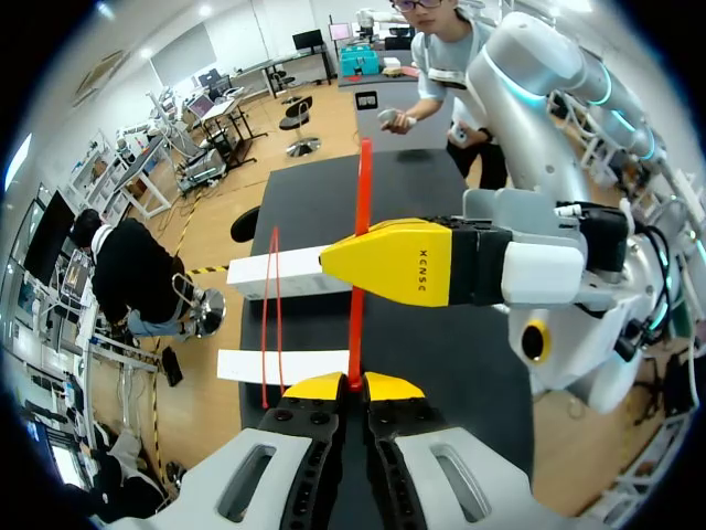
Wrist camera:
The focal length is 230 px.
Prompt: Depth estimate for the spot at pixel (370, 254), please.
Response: The spot at pixel (370, 254) sits about 3.1 inches away.

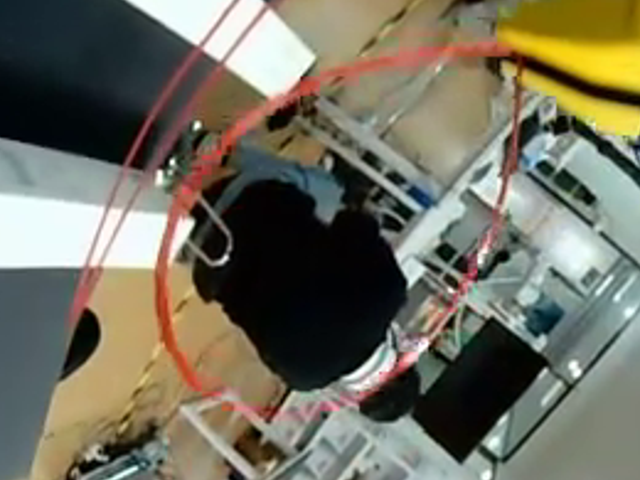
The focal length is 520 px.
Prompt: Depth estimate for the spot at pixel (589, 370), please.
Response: The spot at pixel (589, 370) sits about 220.9 inches away.

